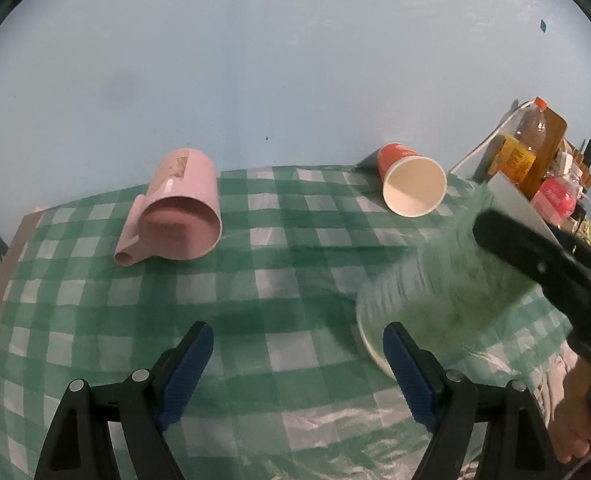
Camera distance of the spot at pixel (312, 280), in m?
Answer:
0.220 meters.
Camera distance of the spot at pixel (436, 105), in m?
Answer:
0.314 meters.
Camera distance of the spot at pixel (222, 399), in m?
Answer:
0.138 meters.
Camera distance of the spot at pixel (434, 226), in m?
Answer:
0.308 meters.
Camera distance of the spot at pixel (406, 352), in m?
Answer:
0.082 meters.
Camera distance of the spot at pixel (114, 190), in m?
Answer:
0.277 meters.
